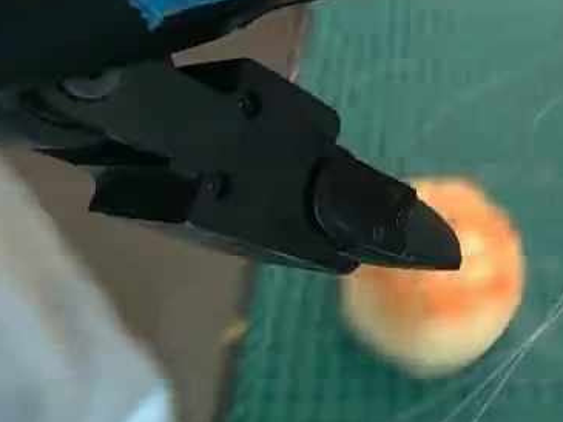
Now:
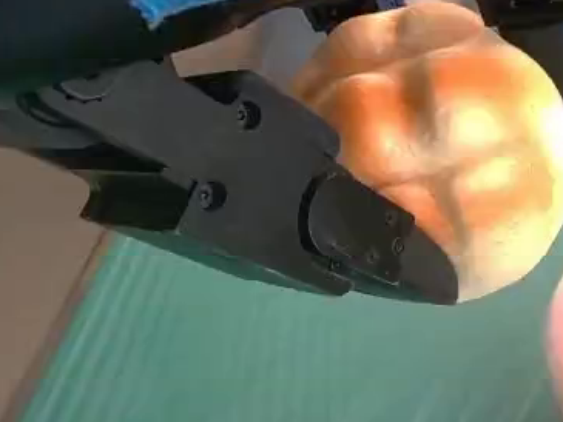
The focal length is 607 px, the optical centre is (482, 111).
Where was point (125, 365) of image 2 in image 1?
[346, 71]
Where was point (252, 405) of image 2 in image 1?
[452, 105]
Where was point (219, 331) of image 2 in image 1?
[415, 49]
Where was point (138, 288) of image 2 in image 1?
[340, 14]
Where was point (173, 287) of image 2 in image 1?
[368, 13]
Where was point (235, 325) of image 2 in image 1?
[426, 45]
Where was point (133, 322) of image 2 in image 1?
[343, 40]
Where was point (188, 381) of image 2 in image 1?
[398, 84]
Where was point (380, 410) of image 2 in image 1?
[559, 114]
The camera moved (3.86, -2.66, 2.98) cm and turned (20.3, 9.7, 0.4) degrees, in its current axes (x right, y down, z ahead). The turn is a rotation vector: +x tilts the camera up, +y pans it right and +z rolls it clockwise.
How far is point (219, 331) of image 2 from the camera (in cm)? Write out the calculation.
Same point in image 1: (415, 49)
Lens distortion: small
With the camera's turn undone = (415, 49) rotated by (-20.3, -9.7, -0.4) degrees = (304, 271)
Disparity in x = 304 − 219 = 85 px
Pixels from centre = 304 − 482 = -178 px
Depth = (focal length × move right − pixels from centre × move ahead) ÷ disparity = (607 × 3.86 − (-178) × 2.98) ÷ 85 = (2343.02 − (-530.44)) ÷ 85 = 2873.46 ÷ 85 = 33.8 cm
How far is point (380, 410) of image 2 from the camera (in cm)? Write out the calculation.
Same point in image 1: (559, 114)
Lens distortion: small
With the camera's turn undone = (559, 114) rotated by (-20.3, -9.7, -0.4) degrees = (457, 338)
Disparity in x = 457 − 380 = 77 px
Pixels from centre = 457 − 482 = -25 px
Depth = (focal length × move right − pixels from centre × move ahead) ÷ disparity = (607 × 3.86 − (-25) × 2.98) ÷ 77 = (2343.02 − (-74.5)) ÷ 77 = 2417.52 ÷ 77 = 31.4 cm
